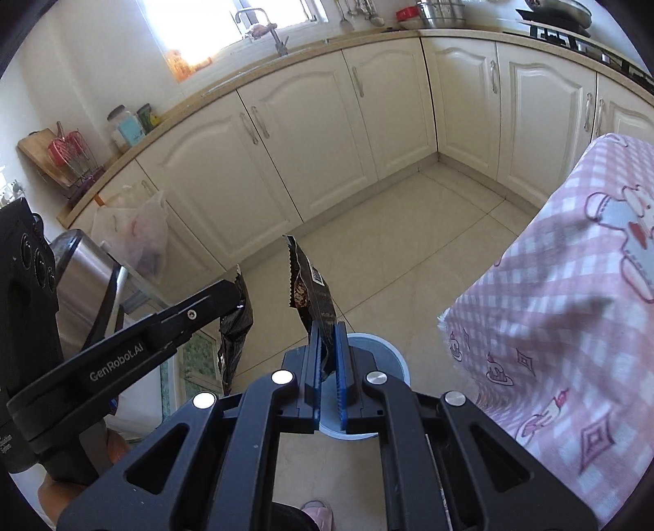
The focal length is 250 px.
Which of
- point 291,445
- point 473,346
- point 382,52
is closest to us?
point 473,346

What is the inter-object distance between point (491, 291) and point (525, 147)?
0.908 m

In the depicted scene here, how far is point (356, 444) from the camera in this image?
0.608 m

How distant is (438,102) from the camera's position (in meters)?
0.953

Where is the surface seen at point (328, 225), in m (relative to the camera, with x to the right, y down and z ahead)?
(0.010, -0.195, 1.207)

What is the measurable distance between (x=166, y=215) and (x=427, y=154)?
1.282 m

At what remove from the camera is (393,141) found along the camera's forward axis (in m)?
1.069

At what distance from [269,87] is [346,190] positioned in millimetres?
593

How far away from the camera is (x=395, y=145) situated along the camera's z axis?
3.558 ft

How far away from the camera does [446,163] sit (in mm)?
1215

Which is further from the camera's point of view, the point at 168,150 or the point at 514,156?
the point at 514,156

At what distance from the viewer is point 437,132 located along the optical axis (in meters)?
1.120

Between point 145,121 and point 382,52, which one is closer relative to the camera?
point 382,52

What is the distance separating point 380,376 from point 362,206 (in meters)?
1.194

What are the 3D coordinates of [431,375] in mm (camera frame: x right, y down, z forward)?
(321, 330, 666)

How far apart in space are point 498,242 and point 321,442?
0.978 metres

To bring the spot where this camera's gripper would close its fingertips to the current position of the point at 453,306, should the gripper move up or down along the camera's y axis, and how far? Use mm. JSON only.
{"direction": "down", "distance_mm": 27}

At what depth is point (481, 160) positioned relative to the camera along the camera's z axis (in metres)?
0.963

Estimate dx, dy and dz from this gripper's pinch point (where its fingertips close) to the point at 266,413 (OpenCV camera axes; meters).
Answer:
(-0.018, 0.006, -0.067)

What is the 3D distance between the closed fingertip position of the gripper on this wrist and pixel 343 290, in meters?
0.838

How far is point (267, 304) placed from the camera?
1.034 m

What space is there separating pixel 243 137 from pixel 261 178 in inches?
7.47

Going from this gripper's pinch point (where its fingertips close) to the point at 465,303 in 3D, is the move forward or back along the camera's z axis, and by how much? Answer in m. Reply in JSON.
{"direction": "forward", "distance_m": 0.172}

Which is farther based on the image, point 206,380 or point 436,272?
point 436,272

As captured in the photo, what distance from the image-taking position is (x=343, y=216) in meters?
1.213

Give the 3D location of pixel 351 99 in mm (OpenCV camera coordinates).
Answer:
(102, -668, 850)

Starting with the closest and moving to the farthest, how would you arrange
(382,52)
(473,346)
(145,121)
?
1. (473,346)
2. (382,52)
3. (145,121)
